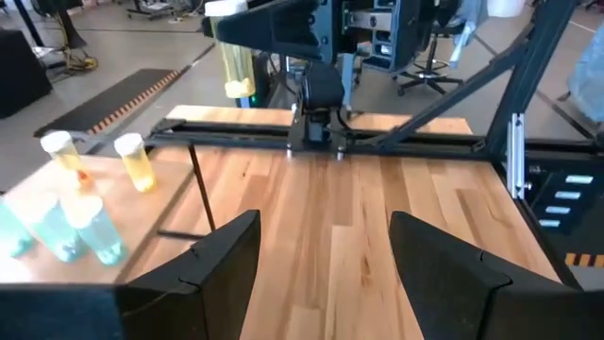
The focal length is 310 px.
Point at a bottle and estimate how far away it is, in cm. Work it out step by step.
Position in the image: (143, 184)
Opposite edges: (124, 135), (151, 188)
Size in the image = sqrt((151 - 124)**2 + (188 - 135)**2) = 59 px
True size ~ 6.5 cm
Depth = focal length * true size / size in the image = 310 * 6.5 / 59 = 34.2 cm
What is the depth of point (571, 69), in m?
3.329
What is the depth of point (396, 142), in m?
0.628
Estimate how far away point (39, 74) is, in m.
2.834
